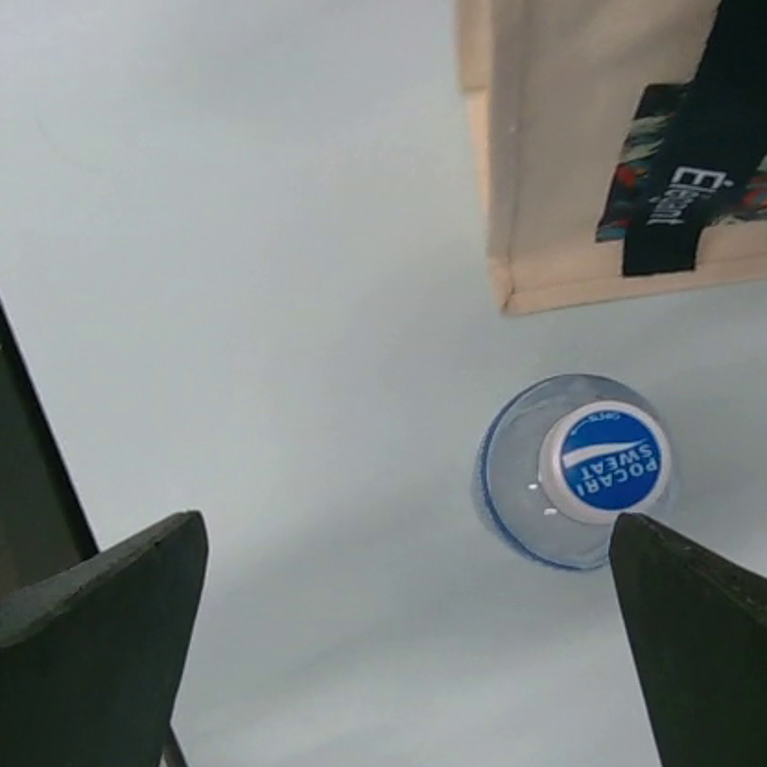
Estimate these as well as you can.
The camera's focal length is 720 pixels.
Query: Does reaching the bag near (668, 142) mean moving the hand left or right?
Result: right
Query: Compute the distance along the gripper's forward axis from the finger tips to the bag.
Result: approx. 15.8 cm
